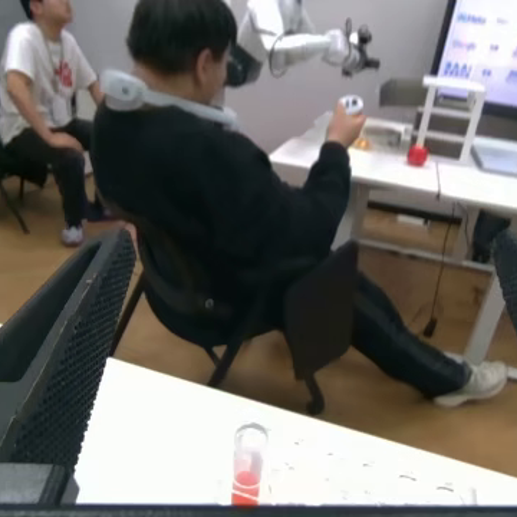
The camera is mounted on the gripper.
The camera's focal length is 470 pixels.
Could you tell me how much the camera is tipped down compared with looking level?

around 28°

